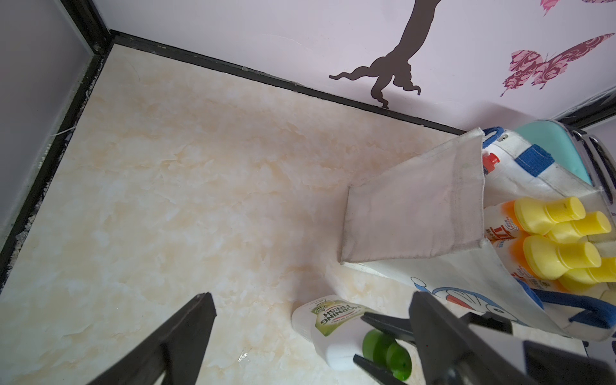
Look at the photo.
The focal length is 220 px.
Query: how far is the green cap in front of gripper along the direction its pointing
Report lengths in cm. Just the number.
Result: 5
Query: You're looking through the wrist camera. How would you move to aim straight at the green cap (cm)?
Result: 6 right, then 12 down
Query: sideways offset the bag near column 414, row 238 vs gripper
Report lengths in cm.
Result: 13 right
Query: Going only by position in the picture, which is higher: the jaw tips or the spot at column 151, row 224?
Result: the spot at column 151, row 224
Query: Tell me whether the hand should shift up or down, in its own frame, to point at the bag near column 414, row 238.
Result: down
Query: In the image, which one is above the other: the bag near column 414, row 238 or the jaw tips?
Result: the bag near column 414, row 238
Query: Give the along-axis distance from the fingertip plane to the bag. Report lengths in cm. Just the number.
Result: 15
